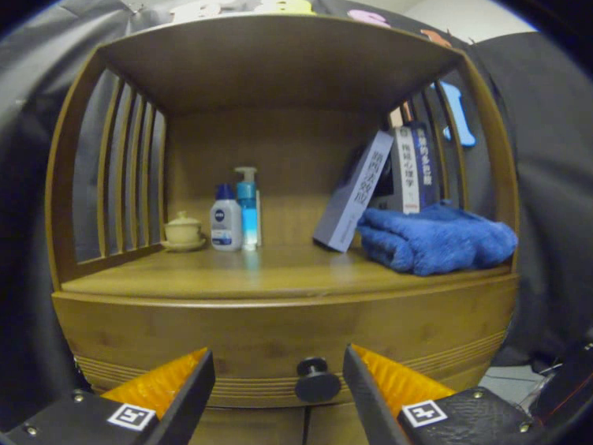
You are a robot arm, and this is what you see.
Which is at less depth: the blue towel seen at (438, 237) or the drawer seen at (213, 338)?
The drawer
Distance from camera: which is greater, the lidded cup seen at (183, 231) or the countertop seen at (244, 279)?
The lidded cup
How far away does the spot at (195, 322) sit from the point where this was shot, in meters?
0.19 m
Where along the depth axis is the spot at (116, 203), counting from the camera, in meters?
0.33 m
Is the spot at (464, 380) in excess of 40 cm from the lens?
No
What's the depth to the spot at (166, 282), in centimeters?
23 cm
